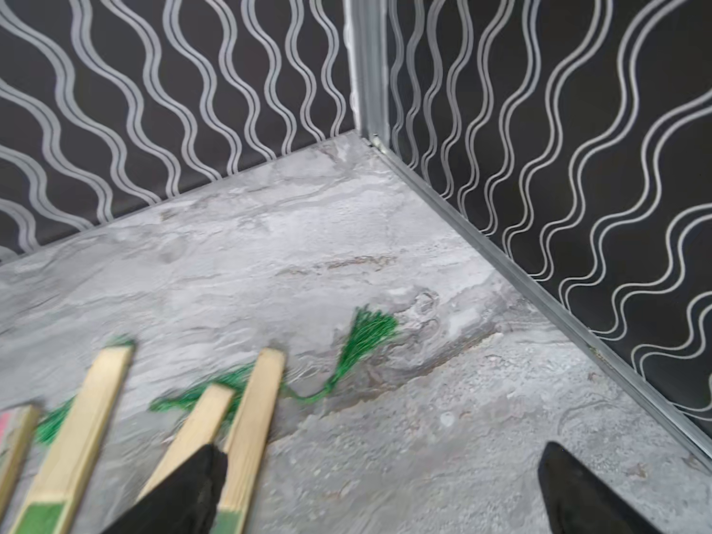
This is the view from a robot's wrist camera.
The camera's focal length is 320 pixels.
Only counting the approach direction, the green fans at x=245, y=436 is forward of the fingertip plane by 9.9cm.
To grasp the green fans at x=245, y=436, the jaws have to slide left.
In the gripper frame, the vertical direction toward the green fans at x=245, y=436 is down.
